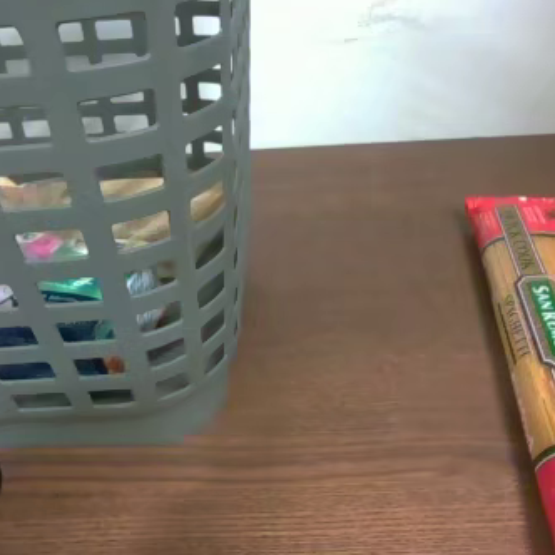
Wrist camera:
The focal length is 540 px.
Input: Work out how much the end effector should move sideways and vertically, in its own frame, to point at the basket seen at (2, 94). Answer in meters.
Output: The gripper should go 0.084 meters to the left and 0.047 meters up.
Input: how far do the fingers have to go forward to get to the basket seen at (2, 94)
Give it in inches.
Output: 3.6 inches in the pointing direction.
